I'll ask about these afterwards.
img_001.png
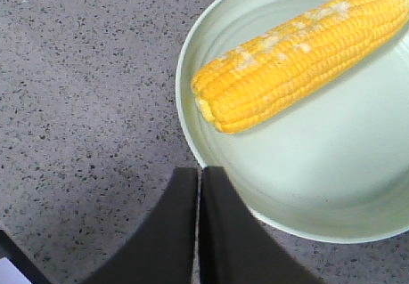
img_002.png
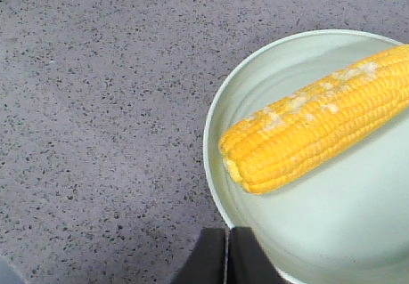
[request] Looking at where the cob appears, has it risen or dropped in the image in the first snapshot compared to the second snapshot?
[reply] Risen
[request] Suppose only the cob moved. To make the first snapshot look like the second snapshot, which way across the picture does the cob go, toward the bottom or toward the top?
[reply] Toward the bottom
